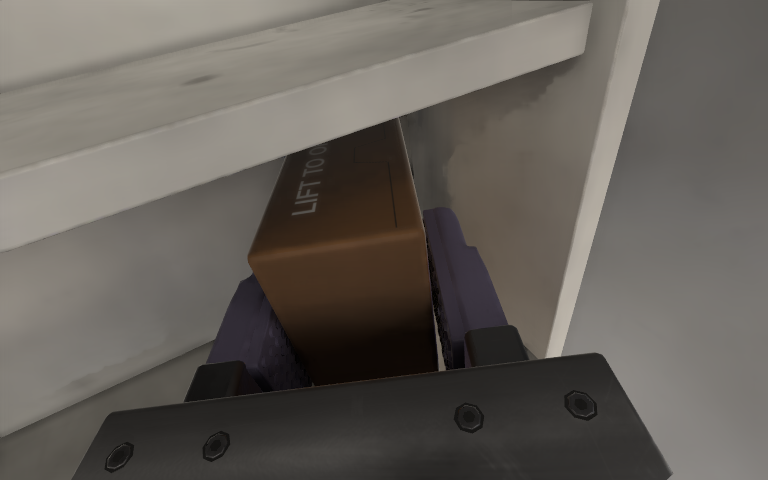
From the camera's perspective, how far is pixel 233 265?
197 millimetres

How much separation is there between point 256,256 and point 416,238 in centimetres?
3.5

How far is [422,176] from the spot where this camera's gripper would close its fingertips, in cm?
9.7

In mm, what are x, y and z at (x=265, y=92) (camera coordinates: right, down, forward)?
(-22, -27, 65)

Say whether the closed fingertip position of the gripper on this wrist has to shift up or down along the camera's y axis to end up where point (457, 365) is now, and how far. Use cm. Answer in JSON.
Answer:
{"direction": "down", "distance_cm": 2.2}

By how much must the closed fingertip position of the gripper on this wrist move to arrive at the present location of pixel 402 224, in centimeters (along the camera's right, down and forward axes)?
(1.0, -1.1, -5.5)

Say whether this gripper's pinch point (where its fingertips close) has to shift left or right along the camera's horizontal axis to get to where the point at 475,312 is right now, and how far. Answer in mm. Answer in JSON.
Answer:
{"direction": "right", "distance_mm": 27}

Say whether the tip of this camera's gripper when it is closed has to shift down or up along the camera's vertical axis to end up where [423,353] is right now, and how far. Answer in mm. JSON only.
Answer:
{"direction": "down", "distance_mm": 25}

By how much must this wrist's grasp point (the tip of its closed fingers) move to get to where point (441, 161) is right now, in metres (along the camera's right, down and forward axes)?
(0.036, -0.048, 0.053)

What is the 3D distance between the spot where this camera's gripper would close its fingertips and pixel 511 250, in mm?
70

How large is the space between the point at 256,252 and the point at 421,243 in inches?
1.42

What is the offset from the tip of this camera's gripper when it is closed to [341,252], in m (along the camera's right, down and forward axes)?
(-0.003, -0.005, -0.055)

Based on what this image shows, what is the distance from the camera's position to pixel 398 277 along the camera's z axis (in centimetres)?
8.2

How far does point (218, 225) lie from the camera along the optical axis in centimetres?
18.1

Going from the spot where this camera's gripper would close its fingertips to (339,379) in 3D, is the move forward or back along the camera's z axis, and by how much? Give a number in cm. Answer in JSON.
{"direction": "back", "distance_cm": 2.3}

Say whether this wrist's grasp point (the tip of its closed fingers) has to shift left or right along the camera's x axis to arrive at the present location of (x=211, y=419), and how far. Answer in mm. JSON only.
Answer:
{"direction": "left", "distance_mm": 25}

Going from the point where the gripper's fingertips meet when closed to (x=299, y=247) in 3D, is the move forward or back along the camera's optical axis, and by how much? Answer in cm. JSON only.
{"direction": "back", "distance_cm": 5.5}

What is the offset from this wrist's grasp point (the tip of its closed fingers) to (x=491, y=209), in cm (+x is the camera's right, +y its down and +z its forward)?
(5.5, -2.1, 2.9)

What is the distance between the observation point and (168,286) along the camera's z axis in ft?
0.610

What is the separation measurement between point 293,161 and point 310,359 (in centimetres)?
6.0
